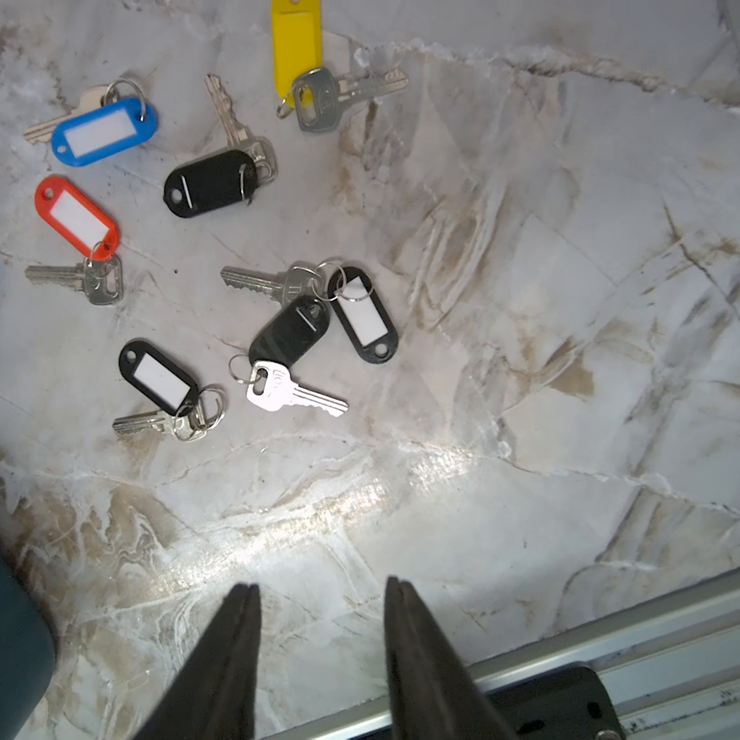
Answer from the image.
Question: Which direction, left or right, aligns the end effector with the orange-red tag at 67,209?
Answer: left

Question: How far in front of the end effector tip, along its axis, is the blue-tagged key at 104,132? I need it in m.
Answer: approx. 0.155m

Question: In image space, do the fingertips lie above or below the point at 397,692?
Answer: above

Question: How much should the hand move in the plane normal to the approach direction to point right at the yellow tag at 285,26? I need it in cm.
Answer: 2.0cm to the left, 13.3cm up

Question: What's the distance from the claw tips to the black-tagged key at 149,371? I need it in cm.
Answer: approx. 16.1cm

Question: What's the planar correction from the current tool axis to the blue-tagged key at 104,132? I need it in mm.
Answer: 104mm to the left, 93mm up

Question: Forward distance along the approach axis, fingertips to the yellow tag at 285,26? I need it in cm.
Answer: approx. 17.0cm

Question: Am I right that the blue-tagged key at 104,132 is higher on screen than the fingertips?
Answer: yes

